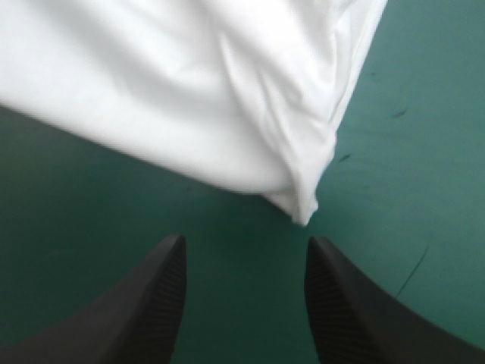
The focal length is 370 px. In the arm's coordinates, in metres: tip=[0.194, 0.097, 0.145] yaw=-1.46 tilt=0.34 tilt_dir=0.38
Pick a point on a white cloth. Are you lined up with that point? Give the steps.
White cloth: at (226, 92)
Spot straight below the gripper: (256, 223)
Offset right in the image ≈ -0.015 m
Offset up in the image ≈ 0.063 m
Image right, in the arm's axes = (cos(yaw), sin(yaw)) = (cos(-1.46), sin(-1.46)) = (0.111, -0.994)
Image up, in the arm's axes = (-sin(yaw), cos(yaw)) = (0.994, 0.111)
Move = offset right * image right + offset up * image up = -0.015 * (0.111, -0.994) + 0.063 * (0.994, 0.111) = (0.061, 0.022) m
Target = tip + move = (0.194, 0.097) + (0.061, 0.022) = (0.255, 0.119) m
Distance to move = sqrt(0.061^2 + 0.022^2) = 0.065 m
Lined up (within 0.02 m)? 0.065 >= 0.02, so no
